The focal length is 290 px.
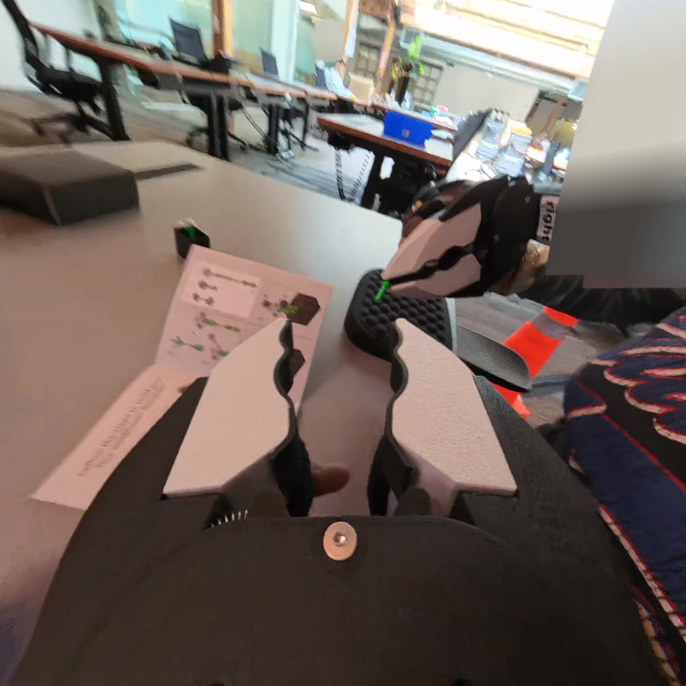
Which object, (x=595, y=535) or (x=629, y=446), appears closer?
(x=595, y=535)

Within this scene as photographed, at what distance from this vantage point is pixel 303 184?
3.165 metres

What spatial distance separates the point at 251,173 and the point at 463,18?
6543 mm

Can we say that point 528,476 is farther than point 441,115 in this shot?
No

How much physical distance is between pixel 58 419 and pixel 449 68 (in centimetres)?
710.5

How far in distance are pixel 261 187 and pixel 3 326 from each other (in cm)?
52.0

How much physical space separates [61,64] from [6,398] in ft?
18.296

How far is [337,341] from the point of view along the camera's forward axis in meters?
0.304

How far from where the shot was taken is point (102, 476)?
165mm

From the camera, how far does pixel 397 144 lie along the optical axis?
1.492 meters

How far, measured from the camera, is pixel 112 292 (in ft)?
0.918

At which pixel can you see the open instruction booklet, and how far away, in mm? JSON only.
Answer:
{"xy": [237, 312], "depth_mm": 233}

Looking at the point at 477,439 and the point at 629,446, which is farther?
the point at 629,446

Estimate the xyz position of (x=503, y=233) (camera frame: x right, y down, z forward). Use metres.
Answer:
(0.131, -0.089, 0.235)

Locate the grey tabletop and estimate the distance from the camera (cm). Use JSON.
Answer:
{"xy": [93, 304], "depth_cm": 26.2}

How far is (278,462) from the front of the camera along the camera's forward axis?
0.225ft

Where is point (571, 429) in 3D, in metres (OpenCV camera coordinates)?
(0.162, 0.061, 0.205)

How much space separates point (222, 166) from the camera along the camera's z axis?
2.215 feet

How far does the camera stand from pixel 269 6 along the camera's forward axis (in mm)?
4818
